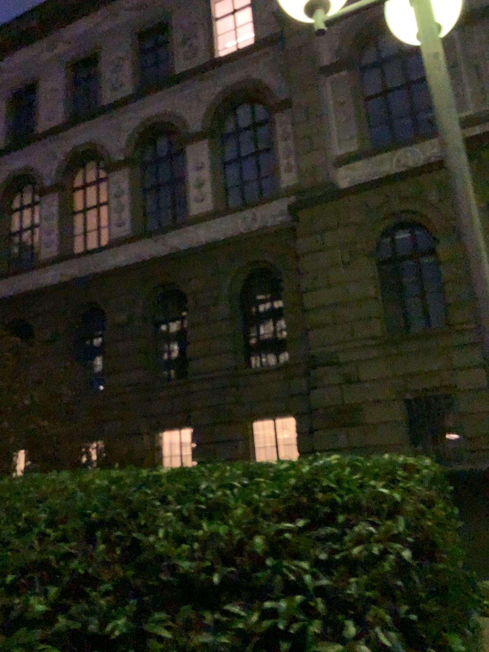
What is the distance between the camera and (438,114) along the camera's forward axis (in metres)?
2.84

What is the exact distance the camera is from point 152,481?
8.05 feet

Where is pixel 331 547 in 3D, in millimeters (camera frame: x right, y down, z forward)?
(272, 708, 1695)

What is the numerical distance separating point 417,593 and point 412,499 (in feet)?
1.37

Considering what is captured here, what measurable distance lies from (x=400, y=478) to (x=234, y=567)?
80 cm

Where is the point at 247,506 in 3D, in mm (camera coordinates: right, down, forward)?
(13, 691, 2012)

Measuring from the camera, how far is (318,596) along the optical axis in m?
1.54

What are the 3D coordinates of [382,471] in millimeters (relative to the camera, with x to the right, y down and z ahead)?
(581, 637, 2291)

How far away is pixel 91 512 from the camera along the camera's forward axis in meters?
2.18

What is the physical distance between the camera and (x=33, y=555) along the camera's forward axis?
1.93m

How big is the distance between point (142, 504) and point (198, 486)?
0.25 m

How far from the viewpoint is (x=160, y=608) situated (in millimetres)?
1648

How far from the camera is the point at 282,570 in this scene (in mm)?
1558

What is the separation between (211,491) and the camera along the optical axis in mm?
2211

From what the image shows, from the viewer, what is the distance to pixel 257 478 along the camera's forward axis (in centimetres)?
227
